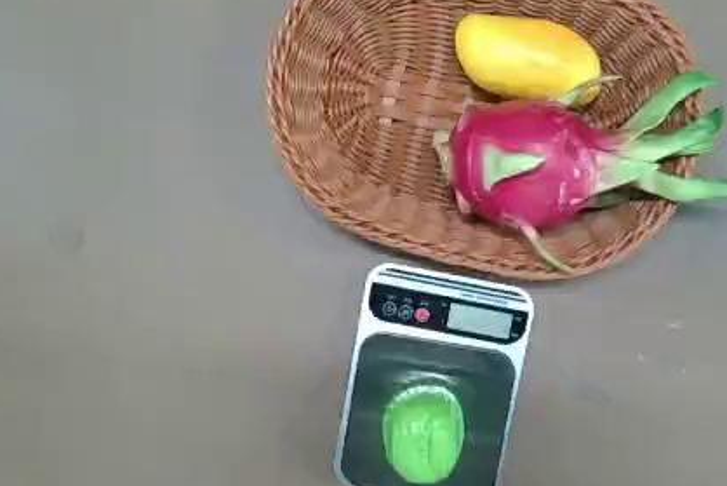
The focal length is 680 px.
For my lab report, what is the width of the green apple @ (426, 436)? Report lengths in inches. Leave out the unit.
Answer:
2.5
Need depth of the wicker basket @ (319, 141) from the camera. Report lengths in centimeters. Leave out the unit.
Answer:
57.4
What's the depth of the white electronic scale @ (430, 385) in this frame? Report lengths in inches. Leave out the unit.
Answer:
23.2
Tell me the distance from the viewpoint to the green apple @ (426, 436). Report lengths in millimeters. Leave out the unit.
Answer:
517
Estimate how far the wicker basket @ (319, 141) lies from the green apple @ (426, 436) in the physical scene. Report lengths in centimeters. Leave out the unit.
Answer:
26.2
